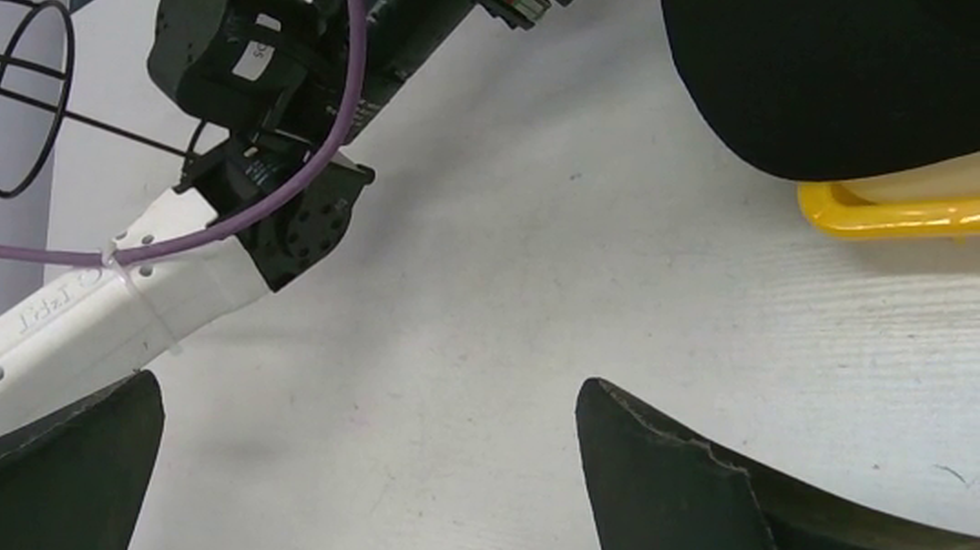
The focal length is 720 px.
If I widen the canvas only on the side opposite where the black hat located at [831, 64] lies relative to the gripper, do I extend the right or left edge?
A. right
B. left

B

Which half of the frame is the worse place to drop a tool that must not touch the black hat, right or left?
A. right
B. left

A

